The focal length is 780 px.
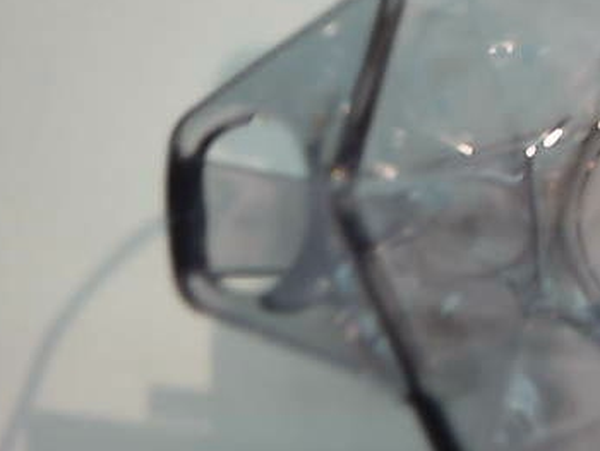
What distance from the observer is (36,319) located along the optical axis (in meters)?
0.231

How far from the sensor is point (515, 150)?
0.168 meters

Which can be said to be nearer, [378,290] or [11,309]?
[378,290]

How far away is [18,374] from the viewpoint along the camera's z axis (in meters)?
0.233

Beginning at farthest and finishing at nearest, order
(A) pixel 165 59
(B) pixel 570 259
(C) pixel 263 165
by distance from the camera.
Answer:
(A) pixel 165 59 > (C) pixel 263 165 > (B) pixel 570 259

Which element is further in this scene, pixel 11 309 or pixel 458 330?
pixel 11 309

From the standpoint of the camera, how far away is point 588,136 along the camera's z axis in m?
0.164

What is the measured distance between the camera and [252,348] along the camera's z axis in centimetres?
19.9

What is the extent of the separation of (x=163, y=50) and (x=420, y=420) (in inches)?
4.69

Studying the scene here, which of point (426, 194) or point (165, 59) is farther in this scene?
point (165, 59)

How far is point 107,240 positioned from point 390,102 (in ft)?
0.297

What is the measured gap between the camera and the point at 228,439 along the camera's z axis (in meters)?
0.201

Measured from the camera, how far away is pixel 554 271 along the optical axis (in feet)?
0.538

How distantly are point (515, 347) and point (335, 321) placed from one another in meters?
0.044

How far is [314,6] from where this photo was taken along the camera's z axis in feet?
0.643

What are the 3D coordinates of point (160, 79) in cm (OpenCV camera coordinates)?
(-3.8, -4.0, 21.6)

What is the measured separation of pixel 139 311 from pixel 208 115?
0.183 ft

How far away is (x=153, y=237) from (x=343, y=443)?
0.075m

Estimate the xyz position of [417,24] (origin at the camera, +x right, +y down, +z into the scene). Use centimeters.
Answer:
(2.8, -4.7, 18.0)

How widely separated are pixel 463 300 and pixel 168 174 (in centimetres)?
8.9

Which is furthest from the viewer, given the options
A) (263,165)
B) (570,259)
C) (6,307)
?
(6,307)

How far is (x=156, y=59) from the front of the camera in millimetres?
216

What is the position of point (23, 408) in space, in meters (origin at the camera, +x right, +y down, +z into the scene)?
(-0.078, 0.052, 0.231)
